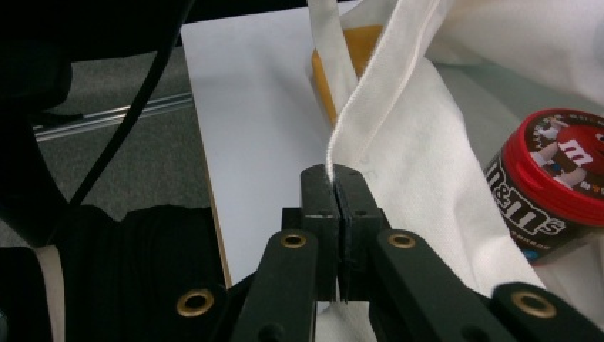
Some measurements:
true distance the point at <507, 244> to the point at <449, 57>: 7 inches
distance from the point at <136, 193> to the point at <324, 278>: 42 inches
depth difference (the point at <449, 57> farther than the point at <507, 244>): 4 inches
distance the point at <563, 211> to the point at <480, 87>: 7 inches
